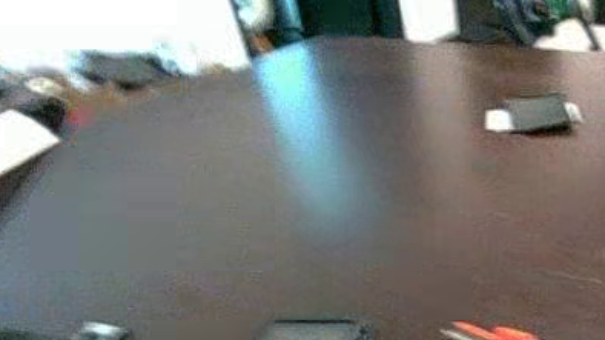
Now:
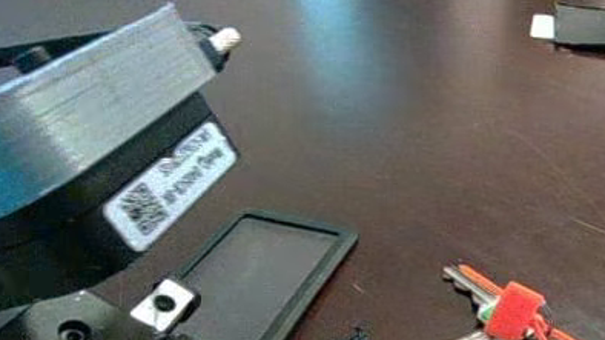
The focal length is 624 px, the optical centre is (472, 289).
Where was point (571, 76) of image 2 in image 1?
[528, 155]
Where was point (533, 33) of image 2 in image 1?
[489, 126]
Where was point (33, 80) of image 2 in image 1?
moved
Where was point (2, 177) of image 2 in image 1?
moved
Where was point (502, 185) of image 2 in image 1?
[483, 254]
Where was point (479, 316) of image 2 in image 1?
out of view
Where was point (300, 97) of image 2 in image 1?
[295, 215]
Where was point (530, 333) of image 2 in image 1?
out of view
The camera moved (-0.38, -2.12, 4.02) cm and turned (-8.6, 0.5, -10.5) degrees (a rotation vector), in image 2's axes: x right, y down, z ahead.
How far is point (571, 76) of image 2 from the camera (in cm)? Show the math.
Same point in image 1: (528, 155)
Lens distortion: small
Without the rotation = (528, 155) rotated by (8.6, -0.5, 10.5) degrees = (558, 66)
Disparity in x = 558 − 571 = -13 px
Pixels from centre = 558 − 472 = 86 px
Depth = (focal length × move right − pixels from centre × move ahead) / disparity = (624 × (-0.38) − 86 × 4.02) / (-13) = (-237.12 − 345.72) / (-13) = -582.84 / (-13) = 44.8 cm
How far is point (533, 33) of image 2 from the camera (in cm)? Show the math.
Same point in image 1: (489, 126)
Lens distortion: small
Without the rotation = (489, 126) rotated by (8.6, -0.5, 10.5) degrees = (524, 27)
Disparity in x = 524 − 533 = -9 px, too small to triangulate
Depth ≈ 51.1 cm
